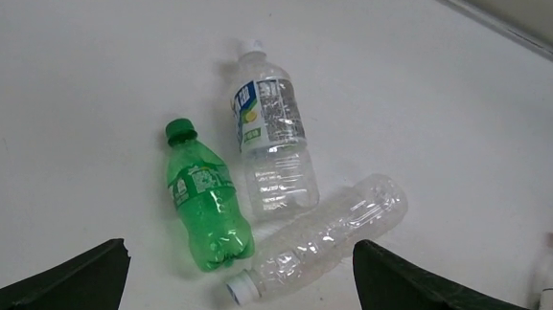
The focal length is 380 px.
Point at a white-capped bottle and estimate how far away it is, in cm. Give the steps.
Location: (282, 186)
Edge pixels: (248, 42), (289, 216)
Apparent size = sqrt((289 - 248)**2 + (216 - 42)**2) = 179 px
True size ~ 19.7 cm
Distance = focal length * true size / apparent size = 380 * 19.7 / 179 = 41.8 cm
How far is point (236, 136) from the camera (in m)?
0.431
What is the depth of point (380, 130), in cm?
48.6
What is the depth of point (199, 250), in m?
0.354
